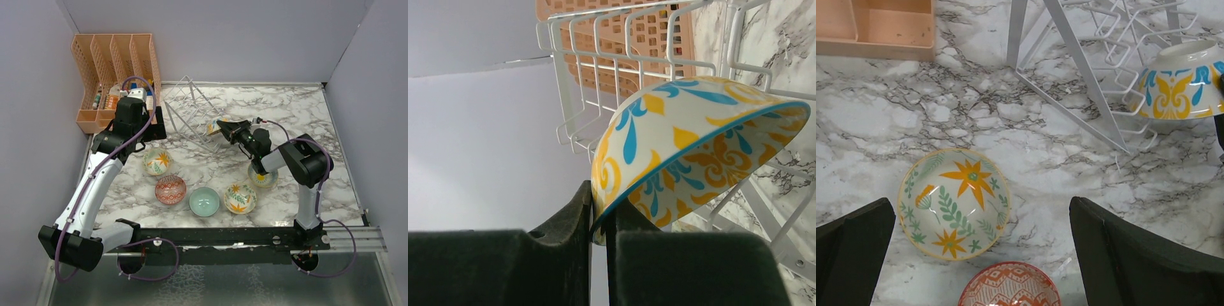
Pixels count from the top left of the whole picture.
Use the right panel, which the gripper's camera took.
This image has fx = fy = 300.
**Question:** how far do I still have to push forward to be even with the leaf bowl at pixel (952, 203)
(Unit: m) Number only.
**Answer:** 0.124

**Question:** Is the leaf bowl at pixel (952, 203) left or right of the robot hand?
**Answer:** left

